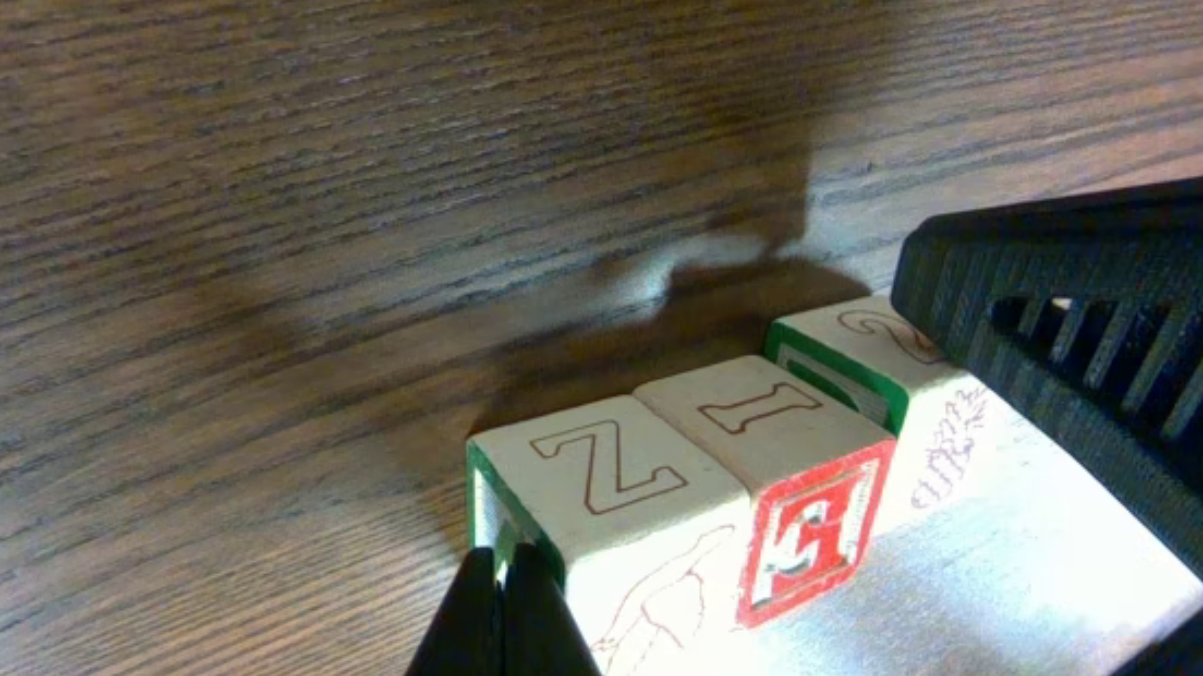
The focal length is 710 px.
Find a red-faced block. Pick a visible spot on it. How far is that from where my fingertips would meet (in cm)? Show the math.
Where the fingertips would meet: pixel (502, 584), depth: about 9.5 cm
Red-faced block: pixel (805, 452), depth: about 10.4 cm
Forward = object depth - fingertip depth = 10.4 - 9.5 = 0.9 cm
Right of the fingertips: about 4.5 cm
Down from the fingertips: about -1.6 cm
Distance = sqrt(forward^2 + right^2 + down^2) = sqrt(0.9^2 + 4.5^2 + (-1.6)^2) = 4.9 cm
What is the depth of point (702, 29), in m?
0.100
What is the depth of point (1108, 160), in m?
0.164
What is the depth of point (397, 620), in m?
0.119
